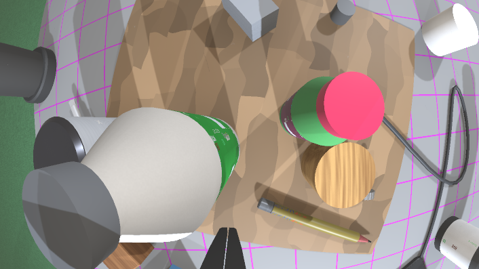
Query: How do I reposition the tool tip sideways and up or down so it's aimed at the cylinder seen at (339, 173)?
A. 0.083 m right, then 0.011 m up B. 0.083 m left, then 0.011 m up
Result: A.
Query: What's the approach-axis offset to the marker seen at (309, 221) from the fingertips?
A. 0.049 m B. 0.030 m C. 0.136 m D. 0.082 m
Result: D.
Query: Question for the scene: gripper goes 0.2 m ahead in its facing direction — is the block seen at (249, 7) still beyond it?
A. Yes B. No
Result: B.
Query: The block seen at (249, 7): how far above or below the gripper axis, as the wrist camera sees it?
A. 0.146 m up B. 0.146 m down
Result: A.
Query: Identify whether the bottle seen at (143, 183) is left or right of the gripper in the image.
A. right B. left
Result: B.
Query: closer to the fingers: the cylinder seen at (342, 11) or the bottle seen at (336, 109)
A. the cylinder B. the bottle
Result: B.
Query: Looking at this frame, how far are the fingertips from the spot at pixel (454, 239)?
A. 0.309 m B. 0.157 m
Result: A.
